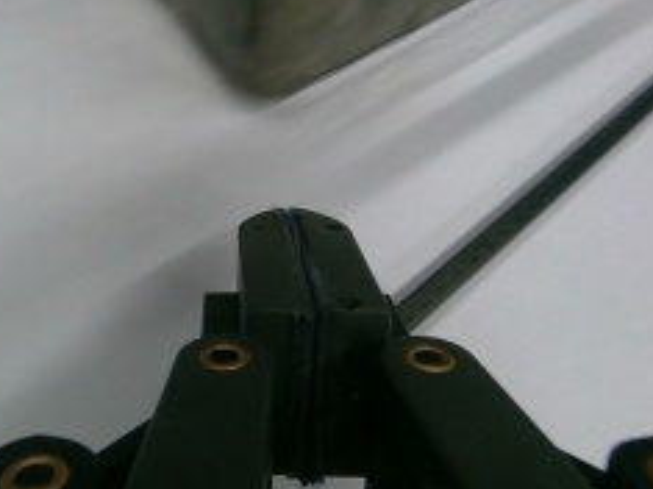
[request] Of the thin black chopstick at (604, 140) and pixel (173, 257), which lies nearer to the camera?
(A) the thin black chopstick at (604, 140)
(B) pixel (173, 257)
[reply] B
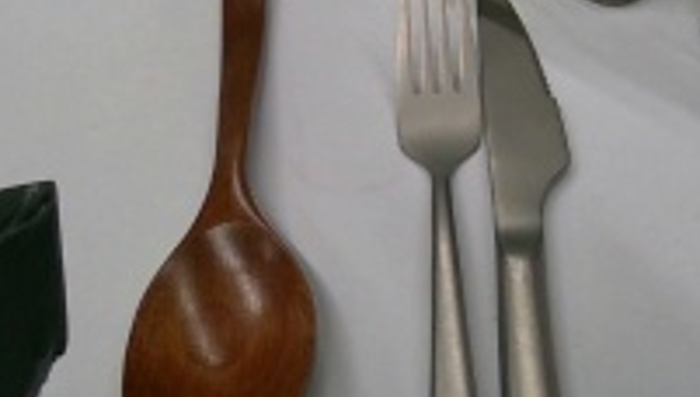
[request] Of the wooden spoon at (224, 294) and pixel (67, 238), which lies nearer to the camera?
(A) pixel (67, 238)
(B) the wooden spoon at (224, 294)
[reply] B
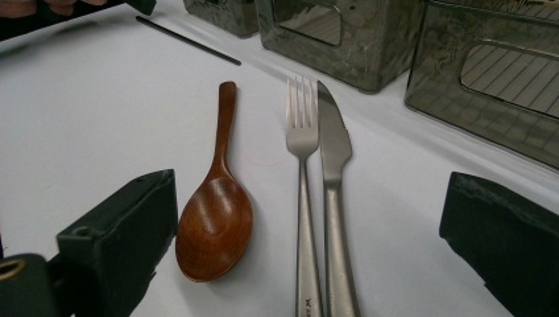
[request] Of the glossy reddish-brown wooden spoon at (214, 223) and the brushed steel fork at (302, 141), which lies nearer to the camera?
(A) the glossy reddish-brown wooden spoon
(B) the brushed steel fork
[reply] A
